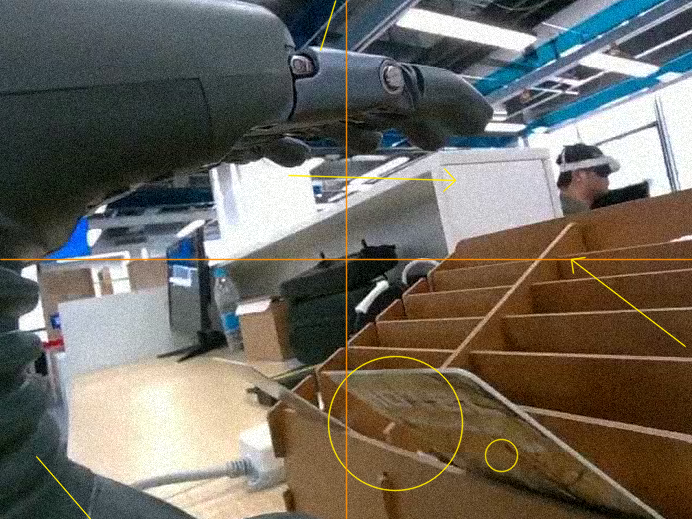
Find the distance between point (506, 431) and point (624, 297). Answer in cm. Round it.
12
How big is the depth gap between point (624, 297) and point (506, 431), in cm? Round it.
9
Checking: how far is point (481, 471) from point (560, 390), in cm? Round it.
5
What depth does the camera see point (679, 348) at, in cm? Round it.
14
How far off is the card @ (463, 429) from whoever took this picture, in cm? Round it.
10
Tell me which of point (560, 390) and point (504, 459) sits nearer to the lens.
point (504, 459)
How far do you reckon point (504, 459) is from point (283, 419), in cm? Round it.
16
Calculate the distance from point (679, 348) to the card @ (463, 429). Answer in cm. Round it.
9
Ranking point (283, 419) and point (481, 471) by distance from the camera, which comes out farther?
point (283, 419)
